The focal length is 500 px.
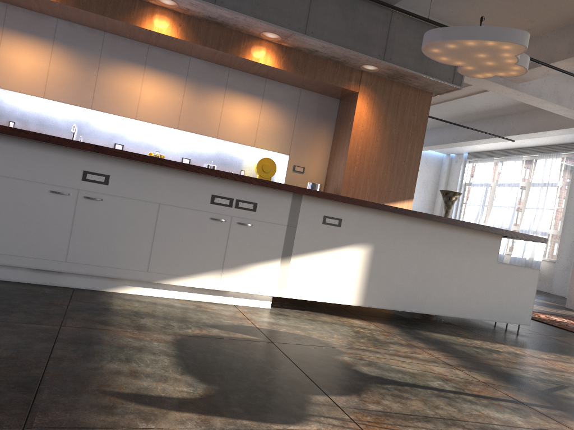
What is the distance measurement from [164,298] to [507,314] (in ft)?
10.3

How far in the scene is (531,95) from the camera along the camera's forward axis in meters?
7.99

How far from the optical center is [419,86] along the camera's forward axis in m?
6.47

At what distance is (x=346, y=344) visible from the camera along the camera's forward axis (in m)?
3.13

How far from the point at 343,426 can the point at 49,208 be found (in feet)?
7.93

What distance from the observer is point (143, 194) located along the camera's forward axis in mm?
3395

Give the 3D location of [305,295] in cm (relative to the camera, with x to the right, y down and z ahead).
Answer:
(-2, 55, 390)

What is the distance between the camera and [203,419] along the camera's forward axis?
5.47 ft

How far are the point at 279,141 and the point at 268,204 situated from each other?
2.92 m

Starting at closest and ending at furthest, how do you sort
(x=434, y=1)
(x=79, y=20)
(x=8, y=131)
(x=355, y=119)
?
1. (x=8, y=131)
2. (x=79, y=20)
3. (x=355, y=119)
4. (x=434, y=1)

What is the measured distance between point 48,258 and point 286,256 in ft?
5.35

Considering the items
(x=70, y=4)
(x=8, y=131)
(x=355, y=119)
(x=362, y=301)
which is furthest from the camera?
(x=355, y=119)

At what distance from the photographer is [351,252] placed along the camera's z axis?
402 centimetres

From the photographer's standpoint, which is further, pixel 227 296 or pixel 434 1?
pixel 434 1

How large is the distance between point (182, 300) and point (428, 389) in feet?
6.12

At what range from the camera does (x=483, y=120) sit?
12.3 m

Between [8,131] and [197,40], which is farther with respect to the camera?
[197,40]

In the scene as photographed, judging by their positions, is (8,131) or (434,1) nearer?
(8,131)

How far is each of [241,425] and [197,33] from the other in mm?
4837

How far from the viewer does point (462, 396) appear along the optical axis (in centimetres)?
246

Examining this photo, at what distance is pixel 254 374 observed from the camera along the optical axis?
2224mm

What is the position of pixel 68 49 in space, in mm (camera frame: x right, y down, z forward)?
(-2664, -1962, 5518)

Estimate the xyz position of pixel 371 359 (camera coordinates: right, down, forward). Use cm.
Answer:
(37, 77, 286)
